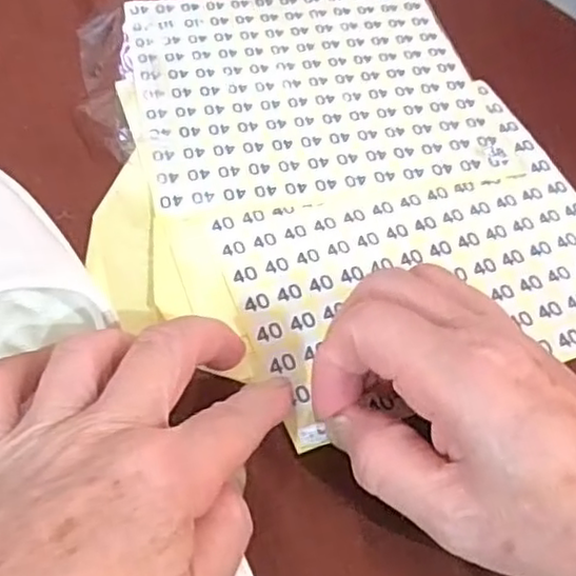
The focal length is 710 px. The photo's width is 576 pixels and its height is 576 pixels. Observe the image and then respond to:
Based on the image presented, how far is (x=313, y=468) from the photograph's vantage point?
9.69 inches

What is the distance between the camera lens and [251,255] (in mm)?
293

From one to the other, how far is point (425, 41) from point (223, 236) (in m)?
0.174

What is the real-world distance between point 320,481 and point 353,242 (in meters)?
0.104

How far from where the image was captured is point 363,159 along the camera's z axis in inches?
12.90

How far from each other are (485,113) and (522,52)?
2.43 inches

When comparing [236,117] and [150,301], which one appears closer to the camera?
[150,301]

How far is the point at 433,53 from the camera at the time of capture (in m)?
0.377

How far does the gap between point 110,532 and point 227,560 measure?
41 mm

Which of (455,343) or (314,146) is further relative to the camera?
(314,146)

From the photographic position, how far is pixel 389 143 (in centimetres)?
33.6

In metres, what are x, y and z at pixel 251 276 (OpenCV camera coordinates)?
(-0.015, -0.005, 0.287)

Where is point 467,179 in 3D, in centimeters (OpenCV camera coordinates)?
(8.2, -5.0, 32.6)

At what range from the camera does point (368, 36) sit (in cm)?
38.3

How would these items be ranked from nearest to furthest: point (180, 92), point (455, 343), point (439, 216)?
point (455, 343), point (439, 216), point (180, 92)

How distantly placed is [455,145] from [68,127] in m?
0.184

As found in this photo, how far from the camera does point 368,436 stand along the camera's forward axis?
225mm

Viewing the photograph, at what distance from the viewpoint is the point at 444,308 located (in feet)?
0.748

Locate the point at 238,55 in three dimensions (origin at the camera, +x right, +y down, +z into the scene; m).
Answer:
(-0.026, -0.122, 0.365)

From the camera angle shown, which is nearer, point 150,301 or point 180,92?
point 150,301

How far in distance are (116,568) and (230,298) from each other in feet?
0.435

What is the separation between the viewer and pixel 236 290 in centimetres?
28.3

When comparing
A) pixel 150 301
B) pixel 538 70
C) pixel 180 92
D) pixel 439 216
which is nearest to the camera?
pixel 150 301
